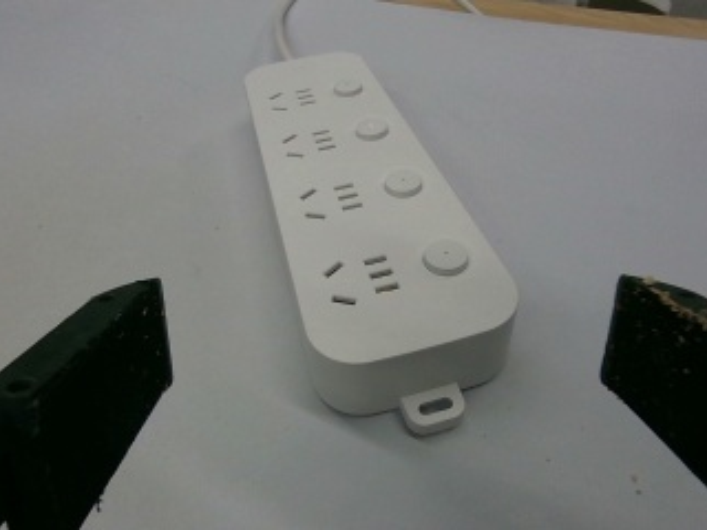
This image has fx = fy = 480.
1. What's the depth to point (49, 58)? Tell me briefly.
The depth is 378 mm.
2. What is the Euclidean distance between point (297, 447) and point (294, 290)? Tell me briefly.
49 mm or so.
3. Work out how far point (255, 416) is from the camera's viewpoint. Tell me briefly.
157 mm from the camera.
4. Work out how far point (297, 447) is from the camera's viewpoint. Tell me briefly.
Close to 149 mm.
5. In the actual world, point (255, 416) is how far from point (257, 113)? Tell me briefly.
That's roughly 147 mm.
